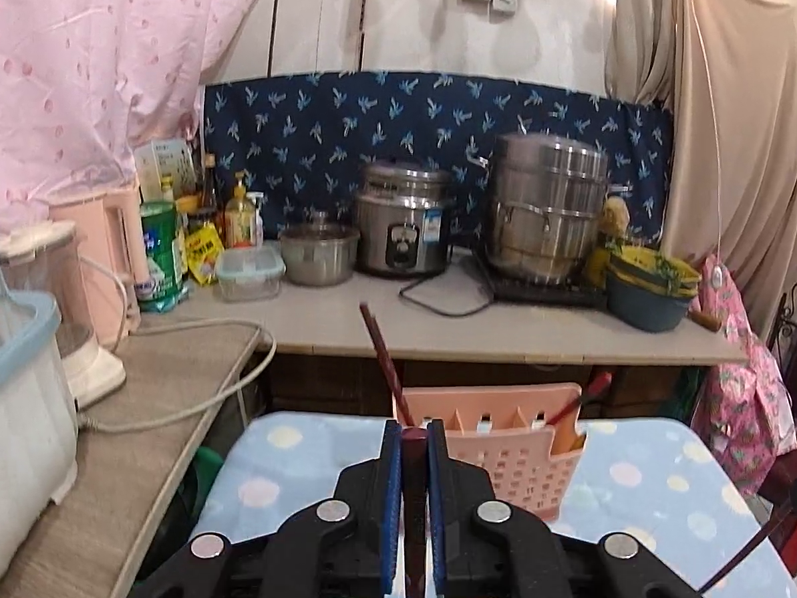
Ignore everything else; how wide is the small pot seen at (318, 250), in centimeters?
17.6
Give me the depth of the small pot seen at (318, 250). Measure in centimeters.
86.2
